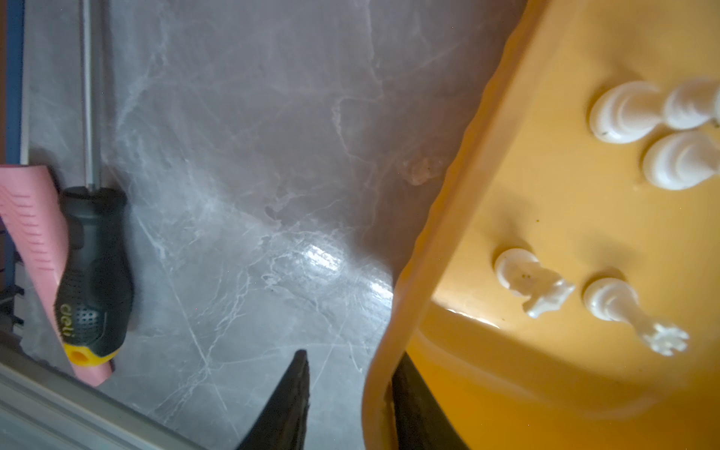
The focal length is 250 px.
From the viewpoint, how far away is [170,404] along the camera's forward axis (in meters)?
0.181

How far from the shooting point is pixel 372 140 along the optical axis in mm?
116

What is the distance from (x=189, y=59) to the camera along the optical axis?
11.9 cm

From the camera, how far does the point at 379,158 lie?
0.118 m

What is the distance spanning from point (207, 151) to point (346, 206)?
0.076m

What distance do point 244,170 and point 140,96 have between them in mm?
62

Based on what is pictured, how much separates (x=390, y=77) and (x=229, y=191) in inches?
3.73

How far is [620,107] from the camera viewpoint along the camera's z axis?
9.2 cm

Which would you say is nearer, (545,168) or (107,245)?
(545,168)

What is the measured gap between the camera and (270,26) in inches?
4.35

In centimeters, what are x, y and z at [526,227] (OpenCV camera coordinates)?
(7.9, 0.3, 11.3)

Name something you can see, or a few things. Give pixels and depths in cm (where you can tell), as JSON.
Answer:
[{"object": "knight", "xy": [533, 286]}, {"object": "black-and-yellow screwdriver", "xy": [96, 273], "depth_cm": 13.4}]

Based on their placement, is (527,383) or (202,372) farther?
(202,372)

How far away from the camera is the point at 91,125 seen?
12.3cm

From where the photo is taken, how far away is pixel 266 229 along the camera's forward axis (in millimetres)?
135

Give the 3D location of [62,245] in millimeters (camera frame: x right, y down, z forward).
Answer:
(-167, 13, 146)

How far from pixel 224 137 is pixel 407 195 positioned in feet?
0.309

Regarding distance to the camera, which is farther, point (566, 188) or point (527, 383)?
point (527, 383)
